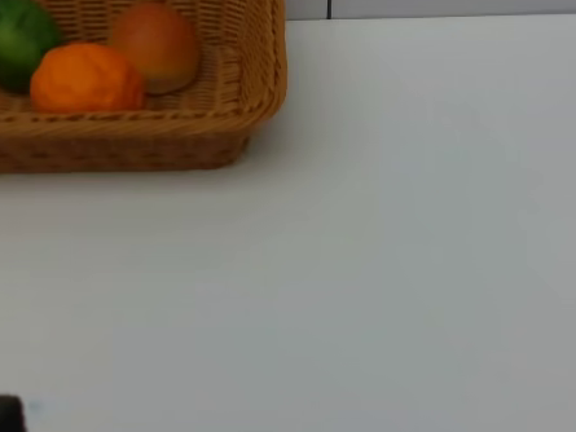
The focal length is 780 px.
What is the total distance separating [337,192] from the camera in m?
0.532

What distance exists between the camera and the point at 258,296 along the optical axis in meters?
0.470

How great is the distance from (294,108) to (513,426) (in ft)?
0.946

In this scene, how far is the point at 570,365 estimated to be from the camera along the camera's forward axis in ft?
1.432

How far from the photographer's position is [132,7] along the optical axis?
620 millimetres

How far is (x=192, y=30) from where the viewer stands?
1.945ft

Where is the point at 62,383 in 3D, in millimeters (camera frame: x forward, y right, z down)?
(430, -124, 93)

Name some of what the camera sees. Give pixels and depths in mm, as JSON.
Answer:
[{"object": "tan basket", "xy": [70, 145], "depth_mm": 505}]

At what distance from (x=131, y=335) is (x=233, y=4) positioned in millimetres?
294

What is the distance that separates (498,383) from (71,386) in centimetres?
23.4

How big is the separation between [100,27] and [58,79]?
0.154 m

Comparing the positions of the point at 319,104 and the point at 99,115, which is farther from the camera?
the point at 319,104

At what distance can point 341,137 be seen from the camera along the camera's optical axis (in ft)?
1.871

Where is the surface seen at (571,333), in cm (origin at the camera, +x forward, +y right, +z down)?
(45.1, 16.2, 6.7)

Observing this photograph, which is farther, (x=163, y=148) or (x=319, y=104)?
(x=319, y=104)

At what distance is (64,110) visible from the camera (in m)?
0.494

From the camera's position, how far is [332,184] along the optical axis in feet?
1.760

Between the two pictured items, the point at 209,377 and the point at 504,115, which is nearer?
the point at 209,377
